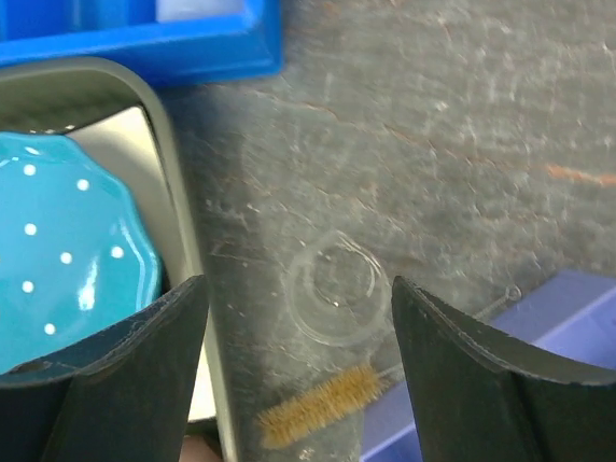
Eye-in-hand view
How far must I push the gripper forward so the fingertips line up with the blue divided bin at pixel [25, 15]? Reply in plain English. Projected onto the approach axis, the distance from the fingertips to the blue divided bin at pixel [25, 15] comes to 25.4 cm.
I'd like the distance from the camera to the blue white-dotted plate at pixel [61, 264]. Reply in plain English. From where the picture was taken, the blue white-dotted plate is about 27.1 cm away.
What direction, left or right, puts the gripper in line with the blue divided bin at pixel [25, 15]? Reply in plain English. Compared with the jaws, the blue divided bin at pixel [25, 15] is off to the left.
